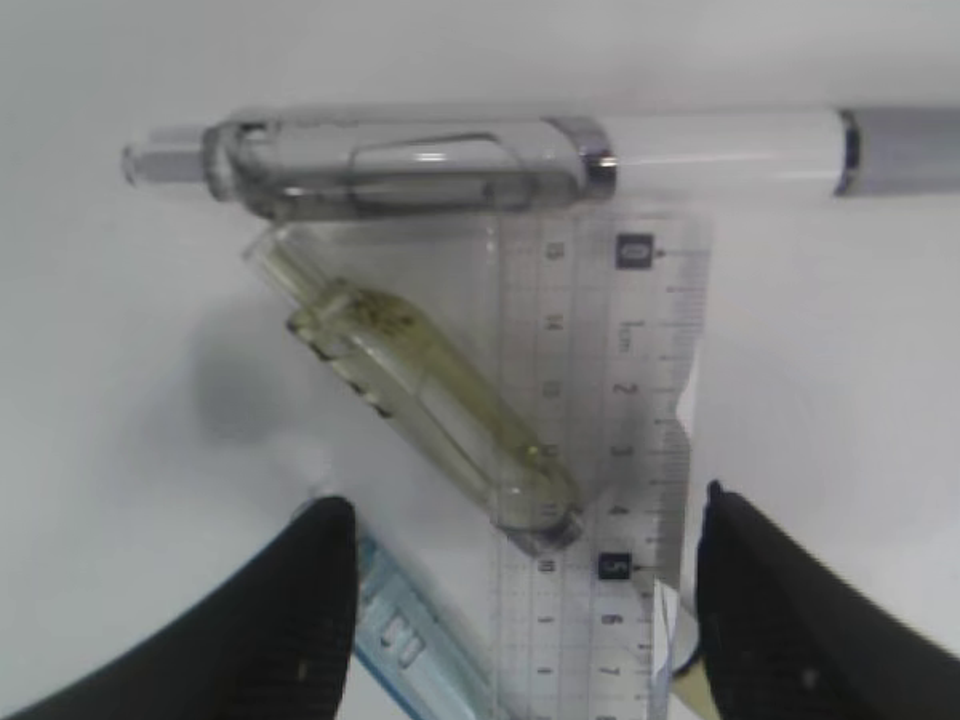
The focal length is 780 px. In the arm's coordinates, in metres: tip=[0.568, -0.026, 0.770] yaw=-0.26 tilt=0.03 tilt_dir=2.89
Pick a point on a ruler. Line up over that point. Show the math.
Ruler: at (602, 288)
Spot straight below the gripper: (527, 542)
Gap right in the picture: about 0.010 m
Gap up in the picture: about 0.039 m
Picture right, in the arm's axes = (cos(yaw), sin(yaw)) = (cos(-0.26), sin(-0.26)) = (0.966, -0.257)
Picture up, in the arm's axes = (-sin(yaw), cos(yaw)) = (0.257, 0.966)
Move = gap right * picture right + gap up * picture up = 0.010 * (0.966, -0.257) + 0.039 * (0.257, 0.966) = (0.020, 0.035) m
Goal = tip + move = (0.568, -0.026) + (0.020, 0.035) = (0.588, 0.009) m
Distance to move = sqrt(0.020^2 + 0.035^2) = 0.040 m
Lined up already (within 0.02 m)? 0.040 >= 0.02, so no
